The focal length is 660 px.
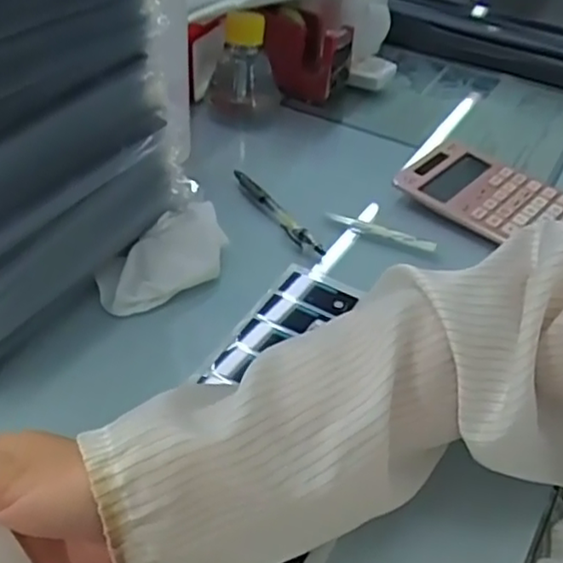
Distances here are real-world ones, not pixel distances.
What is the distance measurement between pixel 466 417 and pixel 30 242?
1.037ft

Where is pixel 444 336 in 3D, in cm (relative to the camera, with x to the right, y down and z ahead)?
(8.2, 2.8, 34.2)

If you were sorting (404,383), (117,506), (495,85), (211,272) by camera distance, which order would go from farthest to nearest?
(495,85), (211,272), (404,383), (117,506)

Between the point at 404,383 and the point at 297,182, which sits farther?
the point at 297,182

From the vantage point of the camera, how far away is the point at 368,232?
590mm

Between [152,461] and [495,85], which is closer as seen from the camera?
[152,461]

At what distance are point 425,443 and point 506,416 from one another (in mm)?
45

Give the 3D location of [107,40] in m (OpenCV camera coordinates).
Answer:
(-0.131, -0.181, 0.493)

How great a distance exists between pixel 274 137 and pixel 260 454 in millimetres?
513

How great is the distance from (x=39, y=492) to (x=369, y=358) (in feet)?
0.545

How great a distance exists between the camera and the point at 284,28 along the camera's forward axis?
77.5 centimetres

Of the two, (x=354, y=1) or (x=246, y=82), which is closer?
(x=246, y=82)

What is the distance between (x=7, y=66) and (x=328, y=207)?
460mm

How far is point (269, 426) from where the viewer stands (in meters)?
0.299

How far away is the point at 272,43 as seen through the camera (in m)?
0.750

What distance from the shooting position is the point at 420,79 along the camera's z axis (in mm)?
844

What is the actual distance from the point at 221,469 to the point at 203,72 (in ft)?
1.901

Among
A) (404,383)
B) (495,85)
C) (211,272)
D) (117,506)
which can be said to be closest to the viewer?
(117,506)

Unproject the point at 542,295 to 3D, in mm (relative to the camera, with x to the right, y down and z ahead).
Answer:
(122, 7, 320)

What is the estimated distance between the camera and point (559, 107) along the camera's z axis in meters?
0.795

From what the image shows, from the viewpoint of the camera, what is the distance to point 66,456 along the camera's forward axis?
26.8cm

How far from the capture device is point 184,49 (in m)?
0.575

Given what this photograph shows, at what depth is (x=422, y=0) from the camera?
3.008 feet
